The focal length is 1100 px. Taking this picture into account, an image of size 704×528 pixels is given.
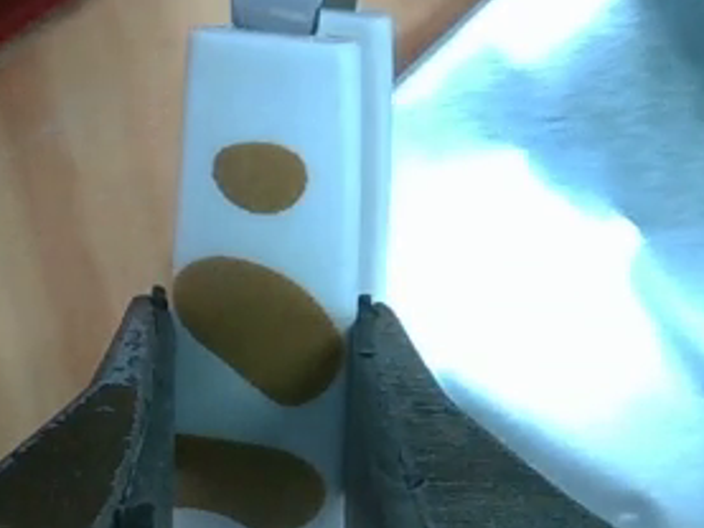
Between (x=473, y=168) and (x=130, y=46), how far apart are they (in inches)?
3.61

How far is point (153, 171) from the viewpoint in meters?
0.260

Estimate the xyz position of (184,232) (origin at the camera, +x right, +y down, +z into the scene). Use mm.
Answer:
(-20, -4, 129)

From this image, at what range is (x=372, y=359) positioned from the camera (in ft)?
0.395

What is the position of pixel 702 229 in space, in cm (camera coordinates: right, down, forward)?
(9.5, -1.0, 30.5)

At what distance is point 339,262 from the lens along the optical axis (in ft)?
0.420

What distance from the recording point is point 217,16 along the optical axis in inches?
10.22

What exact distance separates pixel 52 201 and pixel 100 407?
0.529ft

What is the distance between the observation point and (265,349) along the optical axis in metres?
0.130

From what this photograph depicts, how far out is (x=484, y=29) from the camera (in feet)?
0.913

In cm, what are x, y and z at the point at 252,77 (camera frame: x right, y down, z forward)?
(-1.1, -2.1, 12.3)

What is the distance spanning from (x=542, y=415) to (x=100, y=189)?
13.0cm

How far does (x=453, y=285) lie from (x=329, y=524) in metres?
0.158

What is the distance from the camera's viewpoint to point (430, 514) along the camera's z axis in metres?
0.083

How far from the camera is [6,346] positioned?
25.6 centimetres

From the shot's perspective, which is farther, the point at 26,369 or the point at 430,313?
the point at 430,313

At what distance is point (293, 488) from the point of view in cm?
13.2

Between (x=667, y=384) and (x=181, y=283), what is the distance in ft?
0.687

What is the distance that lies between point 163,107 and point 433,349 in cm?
9.2
